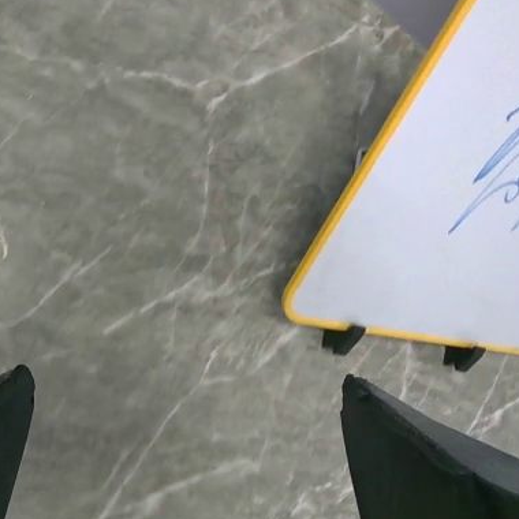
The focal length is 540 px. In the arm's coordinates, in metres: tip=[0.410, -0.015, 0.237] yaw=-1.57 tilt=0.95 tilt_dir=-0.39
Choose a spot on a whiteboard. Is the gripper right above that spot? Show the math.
Whiteboard: pixel (486, 226)
Going straight down, the gripper lands at: (39, 337)
Gap right in the image ≈ 0.299 m
Gap up in the image ≈ 0.083 m
Image right, in the arm's axes = (cos(yaw), sin(yaw)) = (cos(-1.57), sin(-1.57)) = (0.001, -1.000)
Image up, in the arm's axes = (-sin(yaw), cos(yaw)) = (1.000, 0.001)
Move = gap right × image right + gap up × image up = 0.299 × (0.001, -1.000) + 0.083 × (1.000, 0.001) = (0.083, -0.299) m
New position = tip + move = (0.410, -0.015) + (0.083, -0.299) = (0.493, -0.314) m
Length of the move = √(0.083² + (-0.299)²) = 0.310 m
Lined up (within 0.02 m)? 0.310 ≥ 0.02, so no
